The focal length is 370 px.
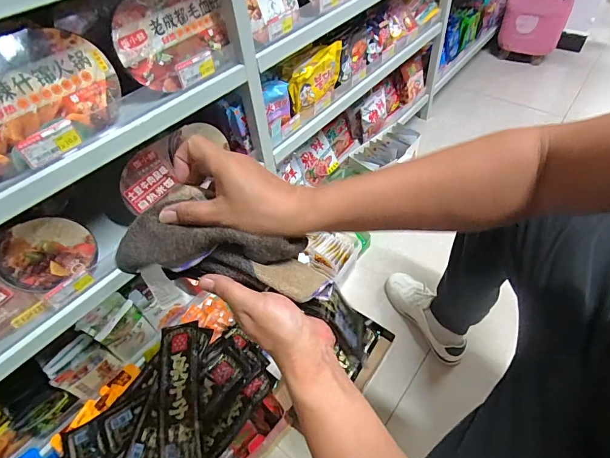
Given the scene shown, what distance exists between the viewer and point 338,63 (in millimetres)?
880

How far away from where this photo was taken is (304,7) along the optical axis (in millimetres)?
705

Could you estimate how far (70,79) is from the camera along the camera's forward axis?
0.472 metres

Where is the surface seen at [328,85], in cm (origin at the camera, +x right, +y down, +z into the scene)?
(6.0, -35.2, 88.5)

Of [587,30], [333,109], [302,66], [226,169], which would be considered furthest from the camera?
[587,30]

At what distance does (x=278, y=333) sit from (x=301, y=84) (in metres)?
0.642

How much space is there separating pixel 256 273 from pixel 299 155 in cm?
74.8

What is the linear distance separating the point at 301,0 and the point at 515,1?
3.631ft

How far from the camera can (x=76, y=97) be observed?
1.589ft

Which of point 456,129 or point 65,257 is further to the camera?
point 456,129

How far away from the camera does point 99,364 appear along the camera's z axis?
28.33 inches

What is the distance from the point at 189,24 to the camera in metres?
0.568

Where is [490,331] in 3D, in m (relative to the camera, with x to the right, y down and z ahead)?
(0.459, 0.252, 0.899)

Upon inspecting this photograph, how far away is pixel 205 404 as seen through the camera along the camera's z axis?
69.8 cm

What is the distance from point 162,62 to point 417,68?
0.981 m

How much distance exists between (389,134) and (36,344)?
39.80 inches

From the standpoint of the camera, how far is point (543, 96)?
1.418 metres

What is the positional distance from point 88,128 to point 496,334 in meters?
0.943

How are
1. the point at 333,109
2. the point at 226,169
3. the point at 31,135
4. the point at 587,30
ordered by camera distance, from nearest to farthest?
the point at 226,169 < the point at 31,135 < the point at 333,109 < the point at 587,30

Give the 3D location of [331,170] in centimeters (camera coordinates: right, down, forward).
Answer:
(8.2, -18.0, 110.9)

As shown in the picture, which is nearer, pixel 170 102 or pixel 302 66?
pixel 170 102

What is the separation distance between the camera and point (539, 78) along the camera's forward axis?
4.757ft

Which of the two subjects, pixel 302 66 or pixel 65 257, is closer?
pixel 65 257
